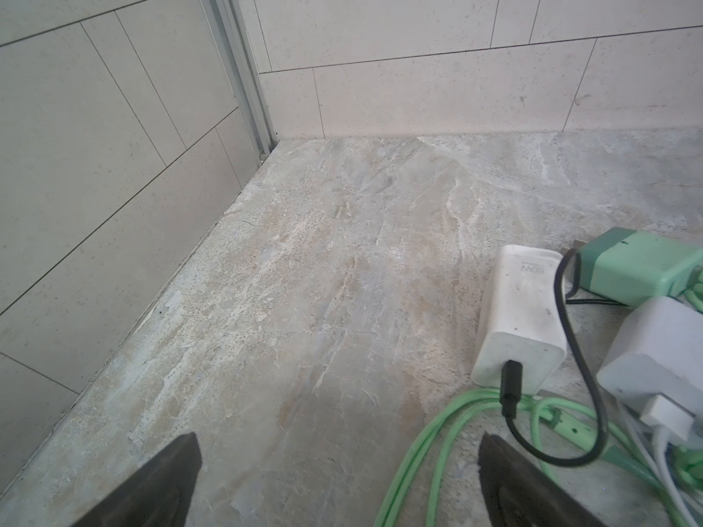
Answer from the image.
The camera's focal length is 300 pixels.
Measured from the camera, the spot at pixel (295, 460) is 6.1 inches away.
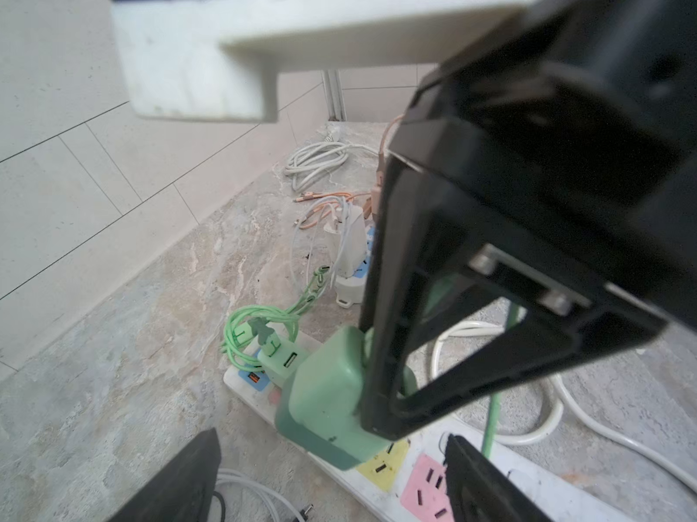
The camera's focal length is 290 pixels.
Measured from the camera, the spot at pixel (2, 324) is 14.3 inches away.
